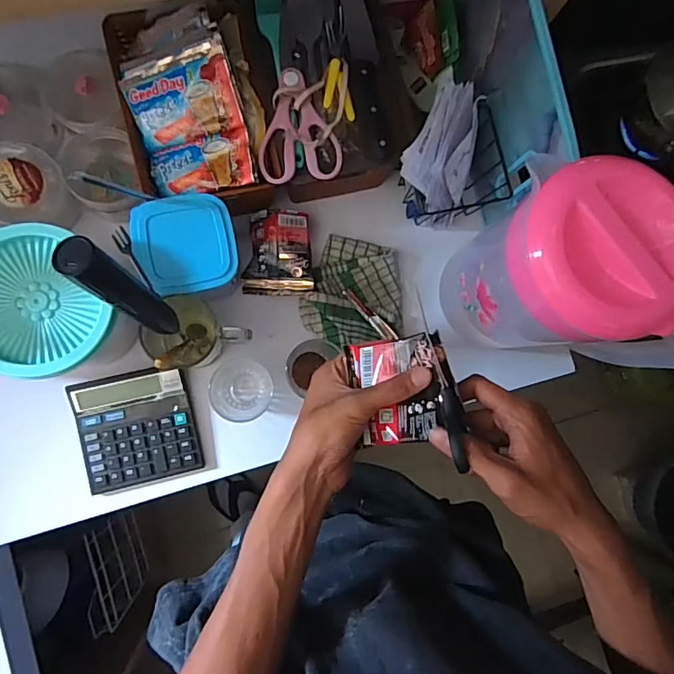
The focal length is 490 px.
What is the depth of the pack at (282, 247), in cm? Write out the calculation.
Edge pixels: (277, 209), (277, 295)
Actual size ≈ 10.4 cm
Size in the image = 295 - 209 = 86 px
Distance from the camera = focal length · actual size / size in the image = 490 · 10.4 / 86 = 59.3 cm
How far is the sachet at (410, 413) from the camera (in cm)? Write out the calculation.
Edge pixels: (403, 338), (422, 442)
Actual size ≈ 8.5 cm
Size in the image = √((422 - 403)² + (442 - 338)²) = 106 px
Distance from the camera = focal length · actual size / size in the image = 490 · 8.5 / 106 = 39.3 cm
